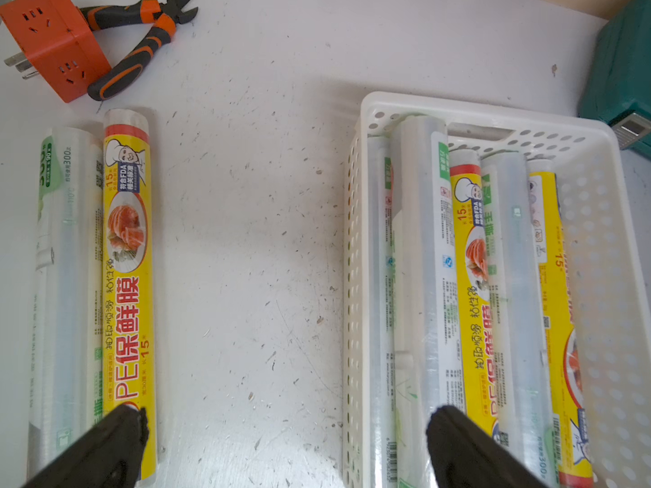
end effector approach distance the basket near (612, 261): 18 cm.
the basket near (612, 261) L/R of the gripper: Right.
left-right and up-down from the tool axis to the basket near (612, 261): 30 cm to the right, then 5 cm down.
